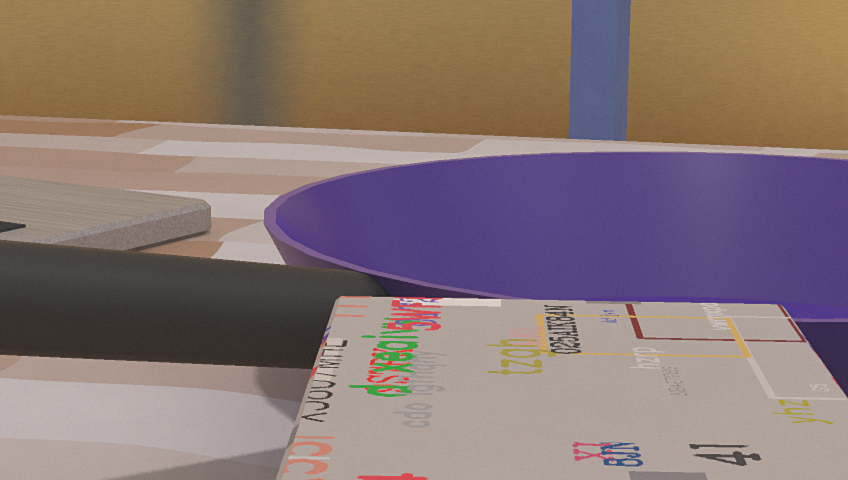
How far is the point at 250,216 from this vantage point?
755mm

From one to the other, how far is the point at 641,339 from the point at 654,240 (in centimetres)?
35.5

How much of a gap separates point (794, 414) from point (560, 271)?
377 millimetres

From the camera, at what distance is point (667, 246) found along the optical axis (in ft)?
1.994

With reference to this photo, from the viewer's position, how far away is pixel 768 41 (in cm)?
348.4

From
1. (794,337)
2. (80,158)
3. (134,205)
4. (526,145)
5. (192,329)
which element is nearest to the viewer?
(794,337)

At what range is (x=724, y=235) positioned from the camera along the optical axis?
1.996 feet

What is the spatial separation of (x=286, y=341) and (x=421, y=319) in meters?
0.145

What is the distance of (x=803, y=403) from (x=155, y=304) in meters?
0.186

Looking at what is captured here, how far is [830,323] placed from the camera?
38.6 cm

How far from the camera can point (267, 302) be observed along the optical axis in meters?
0.403

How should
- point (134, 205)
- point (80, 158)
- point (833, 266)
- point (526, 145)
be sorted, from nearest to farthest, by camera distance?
point (833, 266), point (134, 205), point (80, 158), point (526, 145)

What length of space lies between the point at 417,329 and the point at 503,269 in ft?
1.087

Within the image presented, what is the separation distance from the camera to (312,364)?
41.8cm

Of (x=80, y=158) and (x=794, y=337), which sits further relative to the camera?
(x=80, y=158)

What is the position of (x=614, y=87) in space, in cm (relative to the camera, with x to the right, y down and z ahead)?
(22.3, -17.8, 229.8)

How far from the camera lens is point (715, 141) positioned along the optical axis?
3.487 meters

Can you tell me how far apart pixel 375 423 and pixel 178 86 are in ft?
9.827

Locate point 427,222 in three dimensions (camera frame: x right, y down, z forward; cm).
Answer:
(0.1, -0.5, 57.9)

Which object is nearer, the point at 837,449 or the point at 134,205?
the point at 837,449

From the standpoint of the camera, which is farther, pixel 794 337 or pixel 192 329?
pixel 192 329

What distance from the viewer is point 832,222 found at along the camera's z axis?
601 mm

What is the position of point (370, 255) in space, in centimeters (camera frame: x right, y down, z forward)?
(-1.5, 0.4, 55.3)
